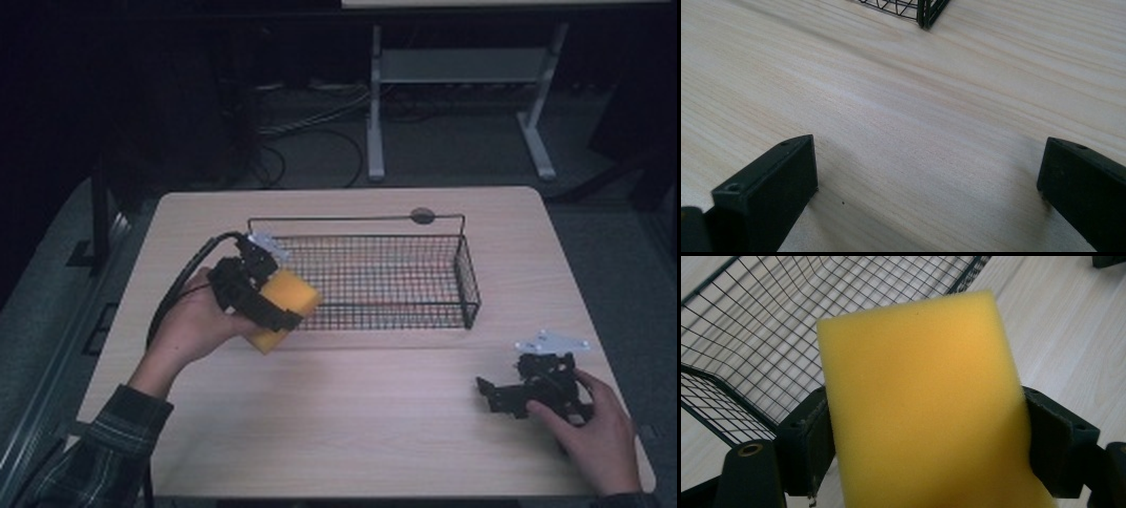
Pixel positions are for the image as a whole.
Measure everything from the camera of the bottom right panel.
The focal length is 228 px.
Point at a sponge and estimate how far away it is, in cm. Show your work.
Location: (928, 408)
Edge pixels: (833, 430), (1024, 397)
Size in the image = √((1024 − 833)² + (430 − 397)²) = 194 px
Real size ≈ 6.8 cm
Distance = focal length × real size ÷ size in the image = 228 × 6.8 ÷ 194 = 8.0 cm
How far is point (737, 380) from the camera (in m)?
0.22
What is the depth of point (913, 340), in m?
0.08
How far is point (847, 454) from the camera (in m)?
0.07
